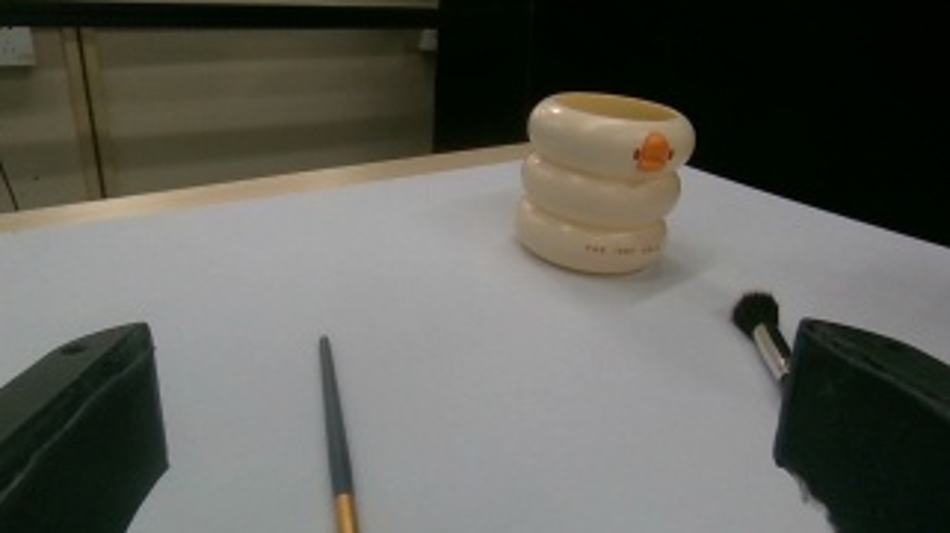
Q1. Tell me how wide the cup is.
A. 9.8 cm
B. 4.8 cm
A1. A

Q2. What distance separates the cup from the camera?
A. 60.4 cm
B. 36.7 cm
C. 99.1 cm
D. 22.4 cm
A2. B

